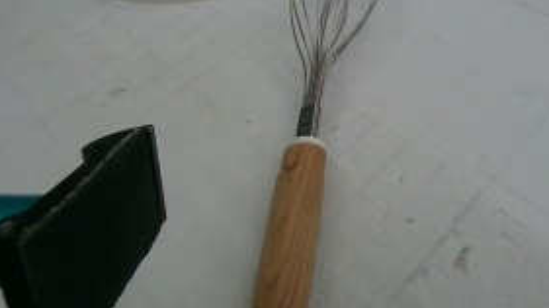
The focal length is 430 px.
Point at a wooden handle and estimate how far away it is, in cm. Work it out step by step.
Position in the image: (290, 248)
Endpoints: (264, 245), (313, 253)
Apparent size = √((313 − 264)² + (253 − 245)²) = 50 px
Physical size ≈ 1.8 cm
Distance = focal length × physical size ÷ apparent size = 430 × 1.8 ÷ 50 = 15.5 cm
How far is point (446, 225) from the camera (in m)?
0.17
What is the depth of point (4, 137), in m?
0.23
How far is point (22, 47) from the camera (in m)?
0.28
